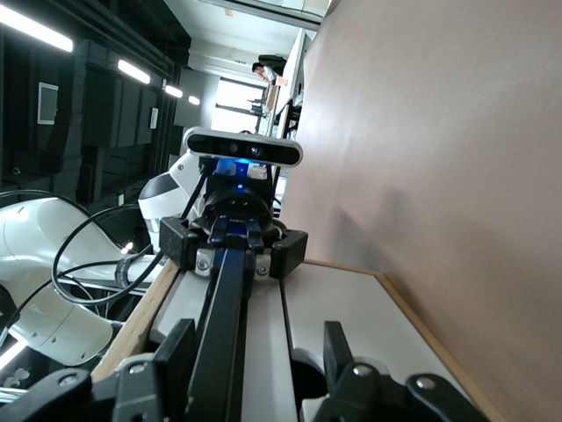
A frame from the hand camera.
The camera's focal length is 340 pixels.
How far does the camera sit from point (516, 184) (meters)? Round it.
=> 0.20 m
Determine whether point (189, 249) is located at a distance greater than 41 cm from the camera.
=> no
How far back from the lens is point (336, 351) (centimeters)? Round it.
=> 13 cm
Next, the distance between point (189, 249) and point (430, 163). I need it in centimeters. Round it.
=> 22 cm
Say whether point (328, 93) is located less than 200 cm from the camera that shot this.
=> yes
